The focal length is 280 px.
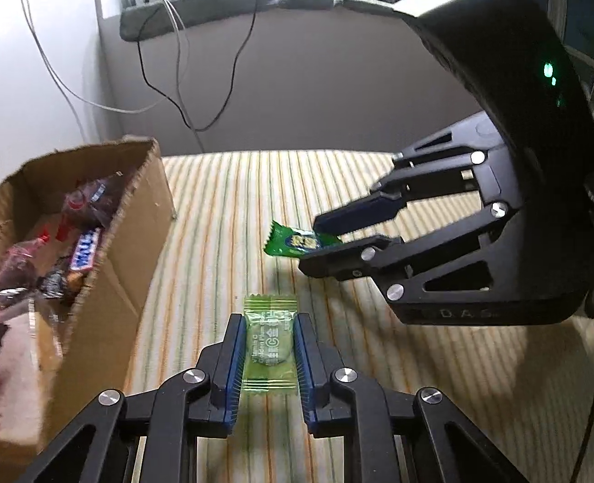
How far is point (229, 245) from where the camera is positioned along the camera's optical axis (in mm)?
188

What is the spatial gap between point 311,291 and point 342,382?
93 mm

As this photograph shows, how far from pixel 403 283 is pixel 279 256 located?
0.082 meters

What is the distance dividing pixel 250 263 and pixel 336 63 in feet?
1.666

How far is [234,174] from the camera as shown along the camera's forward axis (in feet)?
0.800

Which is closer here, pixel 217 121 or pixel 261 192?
pixel 261 192

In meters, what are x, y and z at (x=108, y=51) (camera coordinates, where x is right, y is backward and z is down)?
(-0.362, -0.372, -0.389)

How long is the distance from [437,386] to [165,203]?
21.0 centimetres

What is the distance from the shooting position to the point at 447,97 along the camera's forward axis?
1.856 ft

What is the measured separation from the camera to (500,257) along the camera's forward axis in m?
0.078

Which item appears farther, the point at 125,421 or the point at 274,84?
the point at 274,84

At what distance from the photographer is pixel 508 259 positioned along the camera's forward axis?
75 millimetres

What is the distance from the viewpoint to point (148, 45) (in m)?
0.390

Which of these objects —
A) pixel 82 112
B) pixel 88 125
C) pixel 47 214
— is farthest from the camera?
pixel 88 125

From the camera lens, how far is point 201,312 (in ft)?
0.500

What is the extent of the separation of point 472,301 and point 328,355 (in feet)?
0.174

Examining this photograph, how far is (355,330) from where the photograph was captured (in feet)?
0.502

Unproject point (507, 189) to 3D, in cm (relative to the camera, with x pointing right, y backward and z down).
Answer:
(8.7, -9.1, -2.2)

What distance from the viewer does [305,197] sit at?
0.748 ft

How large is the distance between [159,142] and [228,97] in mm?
188

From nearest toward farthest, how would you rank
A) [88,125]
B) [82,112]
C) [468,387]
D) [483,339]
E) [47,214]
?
[468,387], [483,339], [47,214], [82,112], [88,125]

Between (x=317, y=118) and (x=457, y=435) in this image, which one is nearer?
(x=457, y=435)

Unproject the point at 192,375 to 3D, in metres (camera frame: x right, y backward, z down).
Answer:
(-0.032, -0.076, 0.041)
